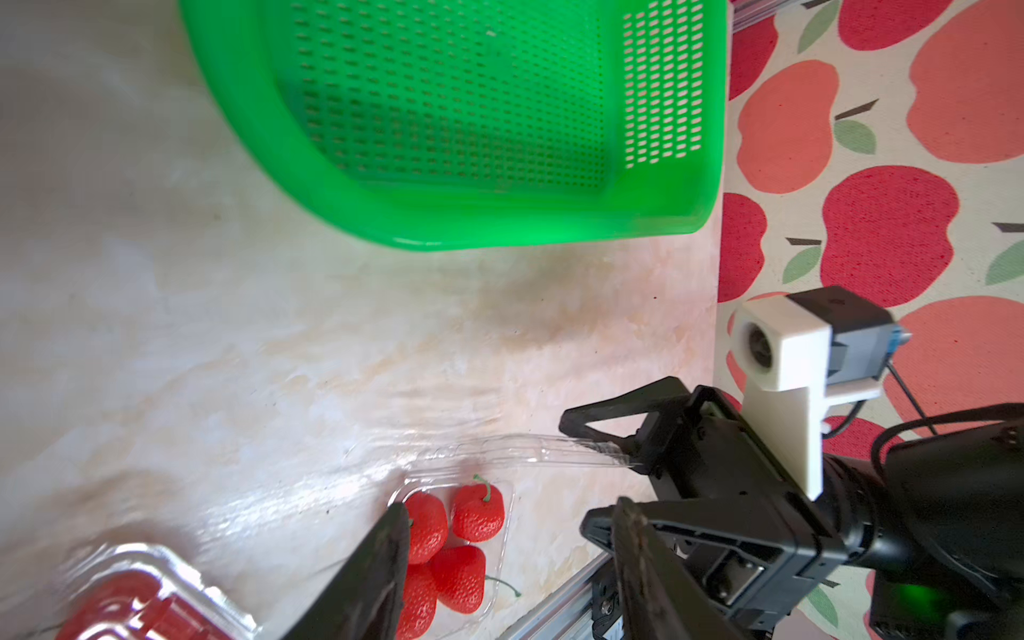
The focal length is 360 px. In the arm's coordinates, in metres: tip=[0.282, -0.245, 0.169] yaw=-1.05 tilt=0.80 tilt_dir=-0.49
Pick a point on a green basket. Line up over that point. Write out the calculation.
Green basket: pixel (498, 234)
Going straight down, the gripper lands at: (332, 389)
Gap right in the image ≈ 0.046 m
Gap up in the image ≈ 0.078 m
Image right, in the arm's axes = (cos(yaw), sin(yaw)) = (cos(-1.05), sin(-1.05)) = (0.498, -0.867)
Image up, in the arm's axes = (-sin(yaw), cos(yaw)) = (0.867, 0.498)
Move = gap right × image right + gap up × image up = 0.046 × (0.498, -0.867) + 0.078 × (0.867, 0.498) = (0.091, -0.001) m
Goal = tip + move = (0.282, -0.245) + (0.091, -0.001) = (0.373, -0.246) m
Distance to move = √(0.091² + (-0.001)²) = 0.091 m
Already lined up (within 0.02 m)? 0.091 ≥ 0.02, so no
